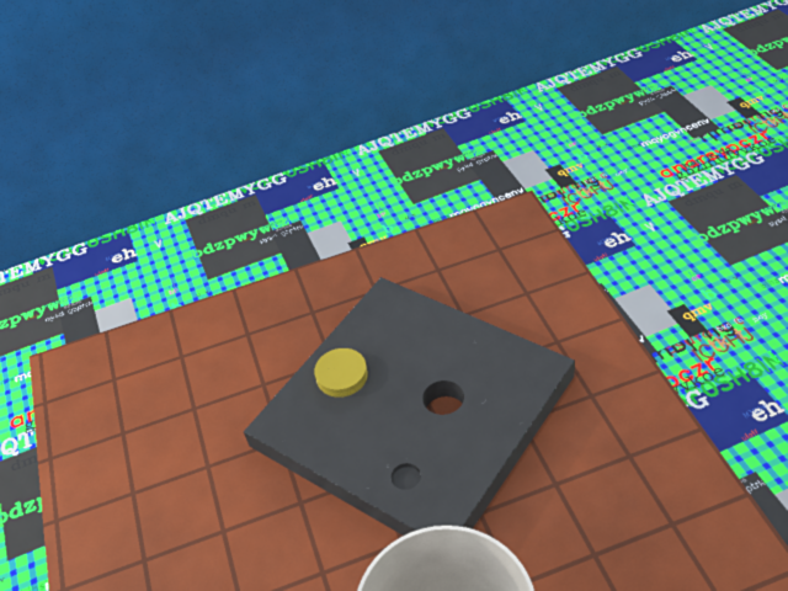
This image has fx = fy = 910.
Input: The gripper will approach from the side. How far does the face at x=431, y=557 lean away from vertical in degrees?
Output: Approximately 1°.
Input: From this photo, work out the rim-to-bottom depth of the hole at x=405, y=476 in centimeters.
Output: Approximately 0.4 cm.
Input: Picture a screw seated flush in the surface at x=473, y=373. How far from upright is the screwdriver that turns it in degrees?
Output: Approximately 0°.
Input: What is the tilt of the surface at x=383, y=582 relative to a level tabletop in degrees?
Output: Approximately 89°.
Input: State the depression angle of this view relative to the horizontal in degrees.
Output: Approximately 47°.
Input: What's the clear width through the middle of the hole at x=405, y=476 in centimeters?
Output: Approximately 1.8 cm.
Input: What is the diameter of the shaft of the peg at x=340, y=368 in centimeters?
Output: Approximately 3.3 cm.
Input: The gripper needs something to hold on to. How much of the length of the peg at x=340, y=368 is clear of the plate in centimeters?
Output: Approximately 0.8 cm.
